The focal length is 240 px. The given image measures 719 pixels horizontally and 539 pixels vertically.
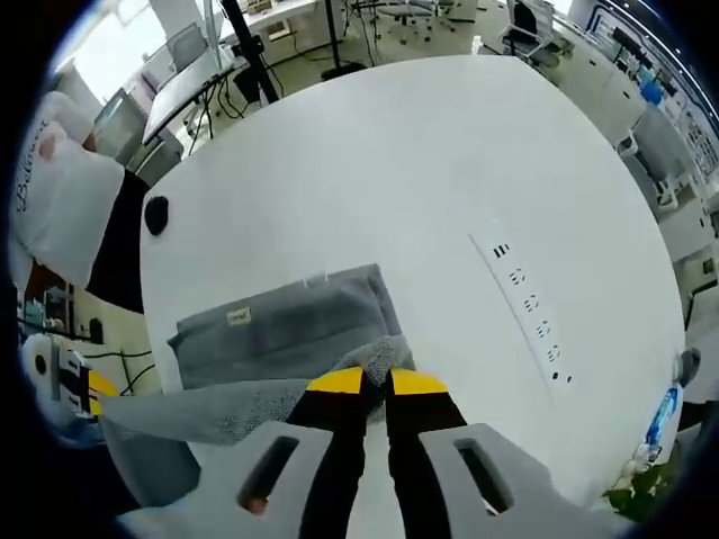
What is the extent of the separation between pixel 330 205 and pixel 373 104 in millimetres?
235

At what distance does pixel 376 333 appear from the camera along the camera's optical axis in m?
0.266

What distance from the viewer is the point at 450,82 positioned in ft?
1.212

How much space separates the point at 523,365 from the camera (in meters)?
0.233

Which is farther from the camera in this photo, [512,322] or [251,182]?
[251,182]

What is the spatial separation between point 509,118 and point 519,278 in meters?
0.332

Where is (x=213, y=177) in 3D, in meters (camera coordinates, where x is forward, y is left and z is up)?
(0.363, 0.280, 0.172)

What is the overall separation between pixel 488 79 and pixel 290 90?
5.612 ft

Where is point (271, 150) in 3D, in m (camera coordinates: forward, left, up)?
(0.359, 0.156, 0.208)

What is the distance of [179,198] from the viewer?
366 millimetres

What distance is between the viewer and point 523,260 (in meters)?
0.266

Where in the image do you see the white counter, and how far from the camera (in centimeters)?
(472,145), 31.9 centimeters

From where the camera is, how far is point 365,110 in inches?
14.19

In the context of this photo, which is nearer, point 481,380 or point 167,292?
point 481,380

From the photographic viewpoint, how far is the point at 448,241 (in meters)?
0.285

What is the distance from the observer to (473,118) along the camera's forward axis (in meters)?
0.335

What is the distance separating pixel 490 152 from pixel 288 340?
0.413 m

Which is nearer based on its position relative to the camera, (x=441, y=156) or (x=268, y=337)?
(x=268, y=337)

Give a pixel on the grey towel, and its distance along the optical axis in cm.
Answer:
(285, 325), 27.8 cm
